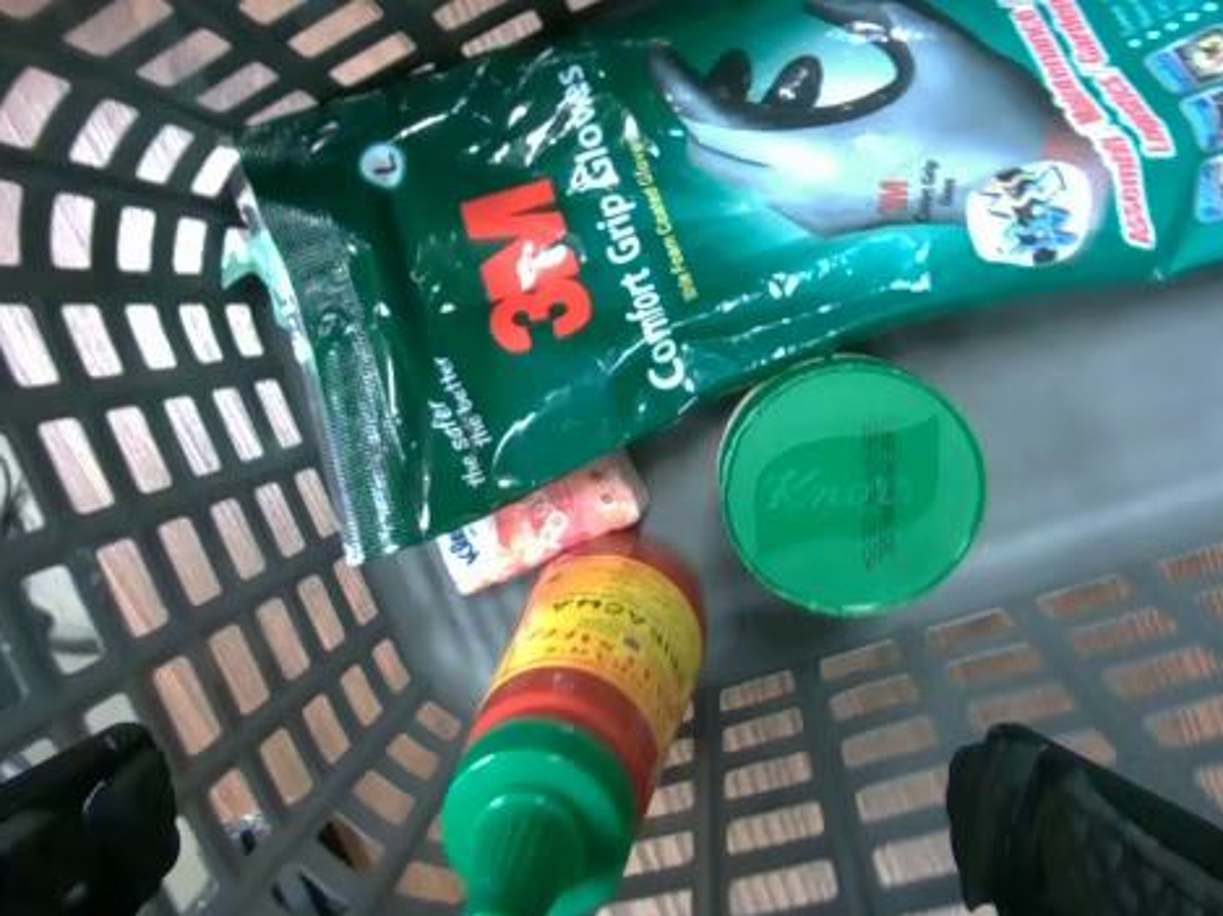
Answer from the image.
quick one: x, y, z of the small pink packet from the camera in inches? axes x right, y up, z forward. -0.6, -0.8, 11.6
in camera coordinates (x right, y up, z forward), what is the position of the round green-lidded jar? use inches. 2.8, -0.2, 8.5
